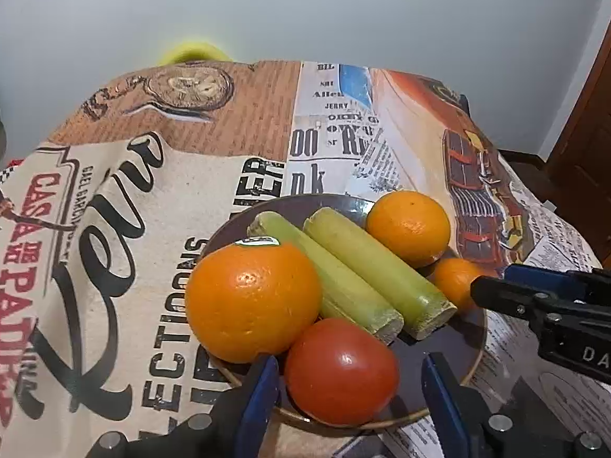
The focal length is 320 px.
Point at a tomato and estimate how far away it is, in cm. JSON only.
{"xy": [342, 370], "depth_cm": 12.2}
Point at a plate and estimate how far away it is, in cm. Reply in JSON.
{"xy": [472, 360], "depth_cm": 18.2}
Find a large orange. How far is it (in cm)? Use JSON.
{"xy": [254, 302], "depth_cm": 12.6}
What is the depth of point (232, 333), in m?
0.126
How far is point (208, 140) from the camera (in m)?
0.309
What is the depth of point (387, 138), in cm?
36.4
